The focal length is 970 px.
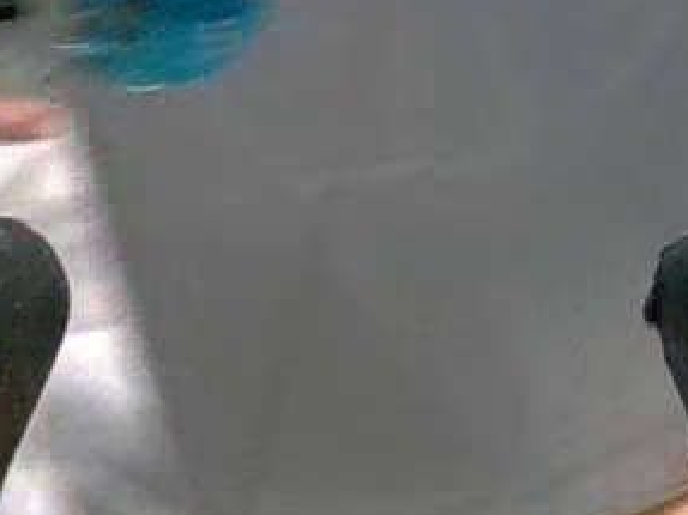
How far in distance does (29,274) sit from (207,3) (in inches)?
10.06

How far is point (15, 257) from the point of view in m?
0.09

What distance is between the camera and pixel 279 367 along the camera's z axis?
45.7cm

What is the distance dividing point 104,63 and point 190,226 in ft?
0.27

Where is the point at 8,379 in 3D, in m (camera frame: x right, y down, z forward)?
(-0.030, 0.011, 0.086)

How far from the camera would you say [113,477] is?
1.02 meters

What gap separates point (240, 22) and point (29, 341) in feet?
0.87

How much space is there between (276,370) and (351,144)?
123mm

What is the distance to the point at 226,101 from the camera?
1.172 ft

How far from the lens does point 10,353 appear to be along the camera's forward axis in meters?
0.09

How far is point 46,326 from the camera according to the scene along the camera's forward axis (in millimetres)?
96

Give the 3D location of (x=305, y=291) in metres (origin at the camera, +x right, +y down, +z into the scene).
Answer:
(-0.018, 0.015, 0.432)

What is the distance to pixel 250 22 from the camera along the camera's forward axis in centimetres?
34.1

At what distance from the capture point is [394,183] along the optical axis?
0.41 m

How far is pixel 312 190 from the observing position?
1.307 feet

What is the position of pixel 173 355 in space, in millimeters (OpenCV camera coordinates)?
(-76, 44, 430)

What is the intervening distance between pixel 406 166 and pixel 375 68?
52 millimetres
